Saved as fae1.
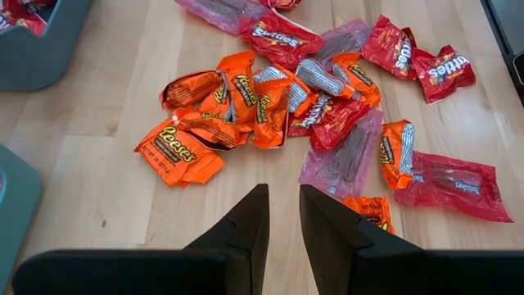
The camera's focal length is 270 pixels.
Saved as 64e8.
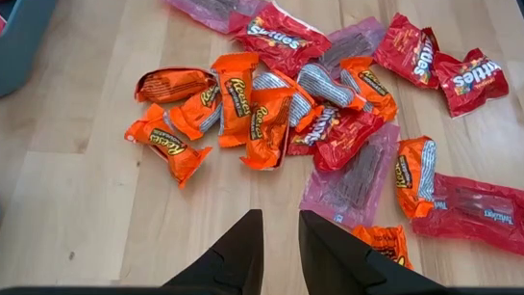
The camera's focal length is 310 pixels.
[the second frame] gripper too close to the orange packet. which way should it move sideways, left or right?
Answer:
Right.
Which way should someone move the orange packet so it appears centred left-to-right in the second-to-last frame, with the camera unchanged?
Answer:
Right.
